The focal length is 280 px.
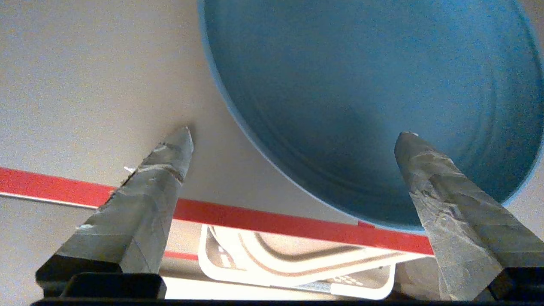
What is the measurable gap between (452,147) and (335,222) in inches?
3.33

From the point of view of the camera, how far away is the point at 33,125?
0.353 feet

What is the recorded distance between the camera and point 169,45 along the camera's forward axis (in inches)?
5.04

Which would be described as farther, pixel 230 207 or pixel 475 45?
pixel 475 45

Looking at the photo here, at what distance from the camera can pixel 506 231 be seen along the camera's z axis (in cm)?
7.3

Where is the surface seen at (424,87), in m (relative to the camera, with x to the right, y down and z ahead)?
(0.090, -0.038, 0.163)

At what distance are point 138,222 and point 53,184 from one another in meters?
0.056

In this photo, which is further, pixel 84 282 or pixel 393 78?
pixel 393 78

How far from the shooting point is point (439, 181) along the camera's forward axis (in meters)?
0.092

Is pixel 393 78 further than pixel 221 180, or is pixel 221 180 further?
pixel 393 78

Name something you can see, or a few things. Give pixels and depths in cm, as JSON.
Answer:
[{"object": "dish", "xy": [374, 96], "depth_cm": 15.2}]

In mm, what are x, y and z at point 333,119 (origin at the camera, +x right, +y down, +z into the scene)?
(32, -17, 141)

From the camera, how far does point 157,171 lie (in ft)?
0.313

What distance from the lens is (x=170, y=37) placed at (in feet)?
0.423

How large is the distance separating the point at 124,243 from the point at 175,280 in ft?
1.381

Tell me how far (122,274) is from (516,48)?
0.233 meters

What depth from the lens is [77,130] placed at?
11.1 centimetres

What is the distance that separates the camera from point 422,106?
0.160 m
